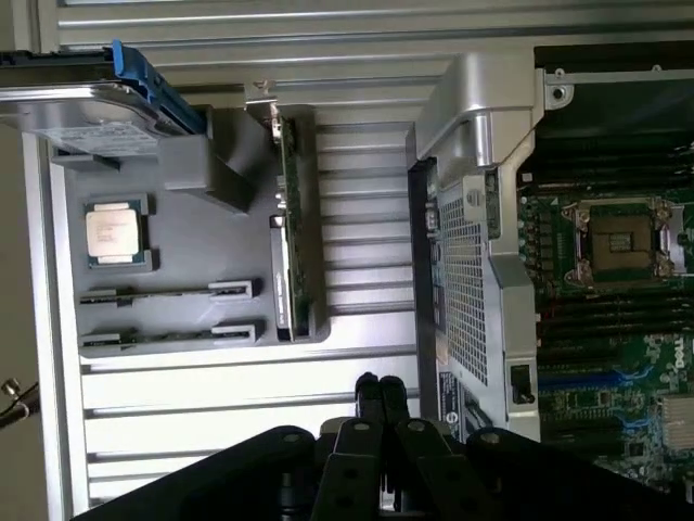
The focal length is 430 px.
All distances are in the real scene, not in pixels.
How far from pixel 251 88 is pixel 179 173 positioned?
0.067m

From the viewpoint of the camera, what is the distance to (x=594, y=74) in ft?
0.702

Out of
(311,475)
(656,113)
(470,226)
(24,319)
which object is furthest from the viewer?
(24,319)

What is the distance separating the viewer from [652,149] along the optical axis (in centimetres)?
36.4

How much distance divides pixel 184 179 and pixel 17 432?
1494 millimetres

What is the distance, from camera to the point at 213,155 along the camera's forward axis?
9.15 inches

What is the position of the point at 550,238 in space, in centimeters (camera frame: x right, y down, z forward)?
(17.3, -2.3, 36.1)

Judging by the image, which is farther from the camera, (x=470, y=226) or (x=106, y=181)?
(x=106, y=181)

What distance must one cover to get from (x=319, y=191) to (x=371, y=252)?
0.071 metres

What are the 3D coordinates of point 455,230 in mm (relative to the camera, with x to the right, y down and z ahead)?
(73, -23, 285)

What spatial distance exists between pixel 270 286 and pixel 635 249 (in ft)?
1.039

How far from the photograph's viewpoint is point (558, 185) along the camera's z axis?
0.363 metres

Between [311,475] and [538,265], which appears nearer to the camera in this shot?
[311,475]

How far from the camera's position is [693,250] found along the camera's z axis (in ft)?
1.212

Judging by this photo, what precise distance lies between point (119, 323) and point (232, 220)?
13.0 centimetres

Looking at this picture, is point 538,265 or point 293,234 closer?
point 293,234

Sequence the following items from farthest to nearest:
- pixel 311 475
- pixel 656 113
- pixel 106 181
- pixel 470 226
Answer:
pixel 106 181 > pixel 656 113 > pixel 470 226 > pixel 311 475

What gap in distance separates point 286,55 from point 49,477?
16.73 inches

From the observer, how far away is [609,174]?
364 millimetres

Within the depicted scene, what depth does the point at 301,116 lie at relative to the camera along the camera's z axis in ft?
1.222

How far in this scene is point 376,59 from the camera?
37.6cm

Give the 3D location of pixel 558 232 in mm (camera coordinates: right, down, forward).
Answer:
(183, -28, 366)

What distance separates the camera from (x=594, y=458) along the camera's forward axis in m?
0.371
